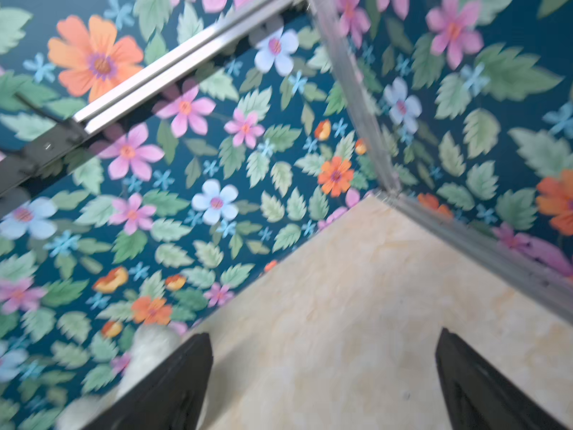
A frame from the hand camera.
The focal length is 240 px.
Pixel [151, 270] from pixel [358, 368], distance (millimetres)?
455 mm.

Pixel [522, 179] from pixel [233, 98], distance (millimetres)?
465 mm.

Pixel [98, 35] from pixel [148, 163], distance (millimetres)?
186 mm.

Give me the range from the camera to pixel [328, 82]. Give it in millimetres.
481 mm.

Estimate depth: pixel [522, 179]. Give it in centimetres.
26.4 cm.

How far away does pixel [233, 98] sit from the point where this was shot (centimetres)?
46.2 cm.

